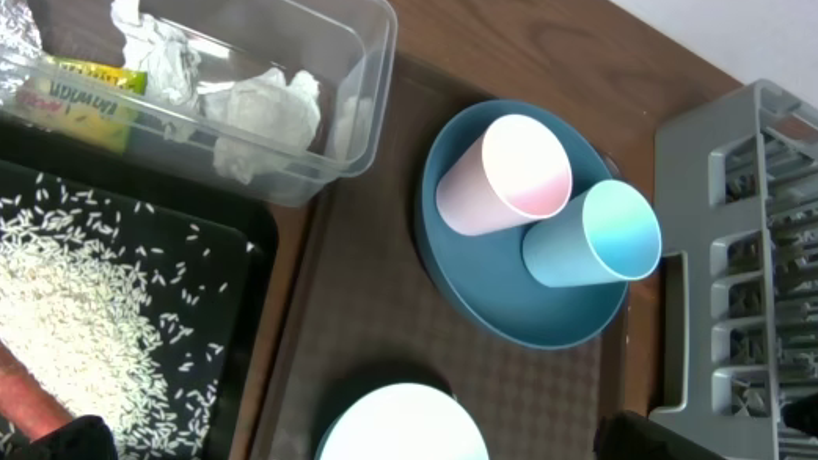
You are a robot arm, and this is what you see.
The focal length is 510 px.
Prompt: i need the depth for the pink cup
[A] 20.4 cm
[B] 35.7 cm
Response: B

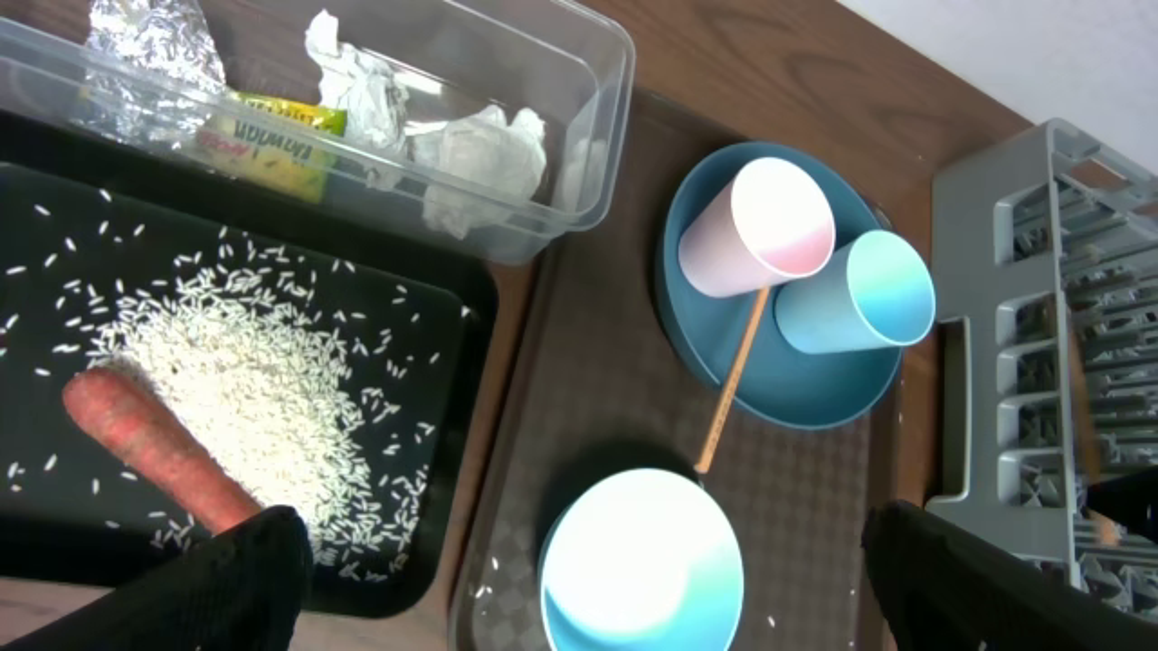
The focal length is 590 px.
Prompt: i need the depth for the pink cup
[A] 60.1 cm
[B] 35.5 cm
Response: B

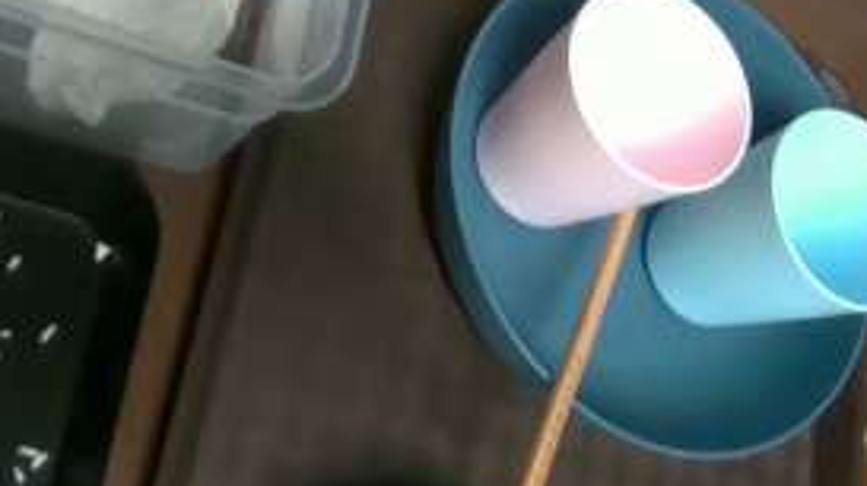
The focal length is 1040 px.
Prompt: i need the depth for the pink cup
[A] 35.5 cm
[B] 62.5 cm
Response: A

